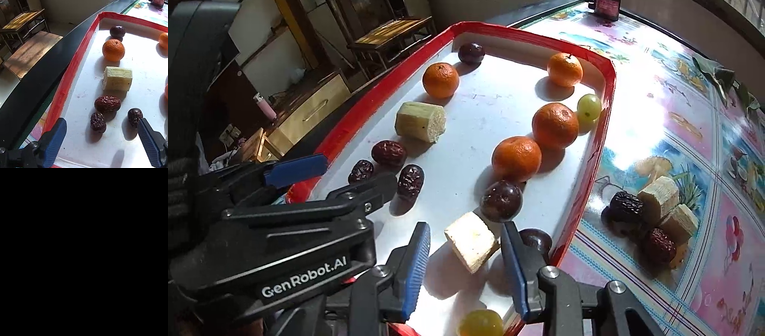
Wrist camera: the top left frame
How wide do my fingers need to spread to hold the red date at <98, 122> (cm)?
1.8 cm
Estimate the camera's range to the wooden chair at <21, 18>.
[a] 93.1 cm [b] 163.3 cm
a
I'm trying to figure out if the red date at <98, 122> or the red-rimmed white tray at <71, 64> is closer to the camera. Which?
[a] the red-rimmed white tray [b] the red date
b
